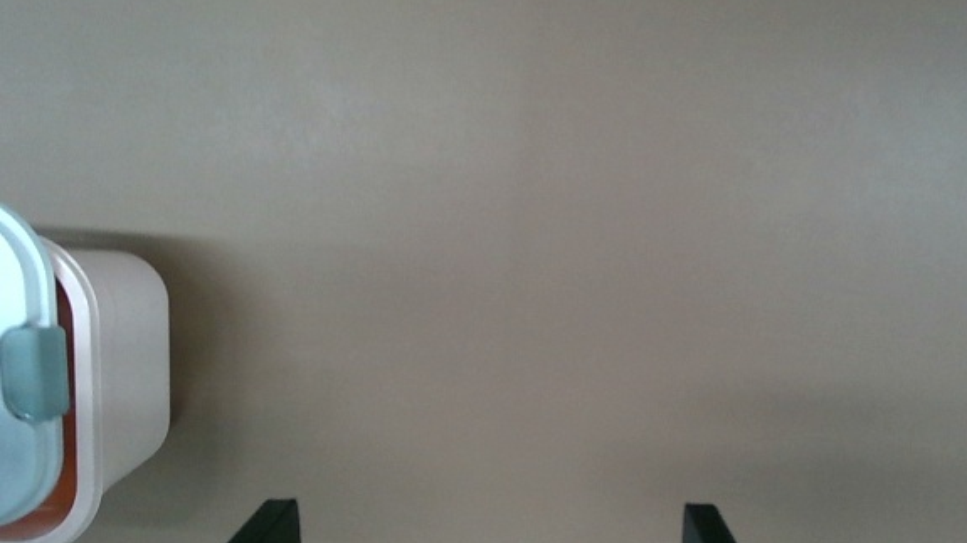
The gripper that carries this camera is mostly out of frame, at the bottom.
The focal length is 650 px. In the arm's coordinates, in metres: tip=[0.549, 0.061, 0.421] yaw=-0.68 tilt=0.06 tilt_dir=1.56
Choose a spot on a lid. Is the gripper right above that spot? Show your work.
Lid: pixel (36, 399)
Where the gripper would land: (544, 317)
Offset right in the picture ~ -0.313 m
Offset up in the picture ~ -0.025 m
Picture right, in the arm's axes = (cos(yaw), sin(yaw)) = (cos(-0.68), sin(-0.68)) = (0.778, -0.629)
Picture up, in the arm's axes = (-sin(yaw), cos(yaw)) = (0.629, 0.778)
Move = offset right * picture right + offset up * picture up = -0.313 * (0.778, -0.629) + (-0.025) * (0.629, 0.778) = (-0.259, 0.177) m
New position = tip + move = (0.549, 0.061) + (-0.259, 0.177) = (0.290, 0.238) m
Length of the move = sqrt((-0.259)**2 + 0.177**2) = 0.314 m
Lined up (within 0.02 m)? 0.314 >= 0.02, so no
